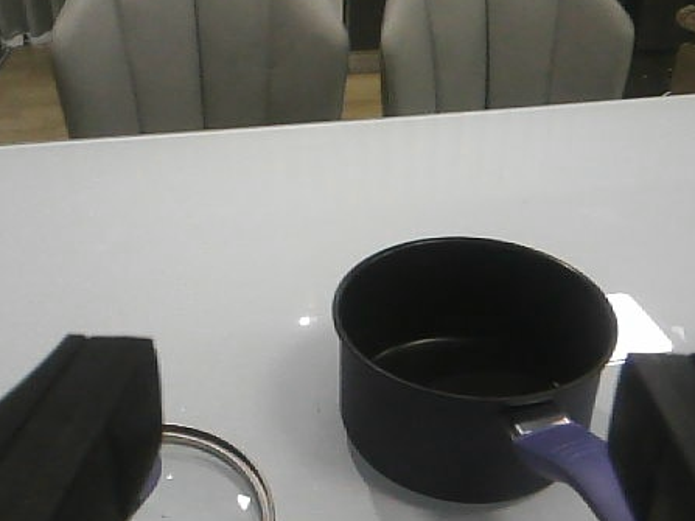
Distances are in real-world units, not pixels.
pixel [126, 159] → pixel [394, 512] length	55.6 cm
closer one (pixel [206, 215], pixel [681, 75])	pixel [206, 215]
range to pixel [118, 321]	59.9 cm
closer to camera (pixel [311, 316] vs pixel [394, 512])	pixel [394, 512]
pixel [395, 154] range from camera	86.8 cm
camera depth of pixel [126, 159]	85.2 cm
